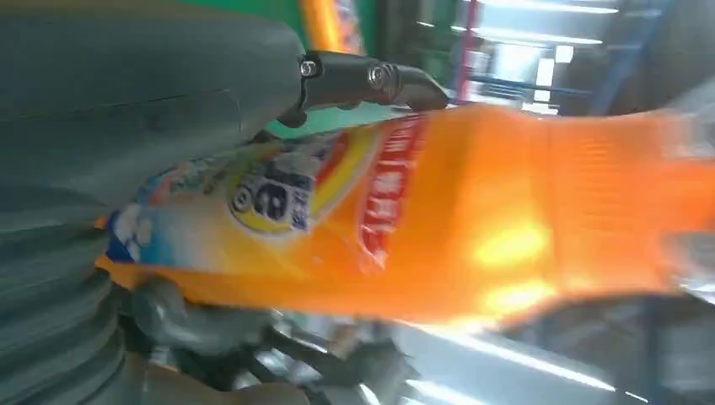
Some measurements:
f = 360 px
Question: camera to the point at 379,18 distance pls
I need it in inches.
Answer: 31.9 inches

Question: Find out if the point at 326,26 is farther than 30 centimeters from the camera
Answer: yep

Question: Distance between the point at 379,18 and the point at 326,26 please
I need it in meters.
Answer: 0.367 meters

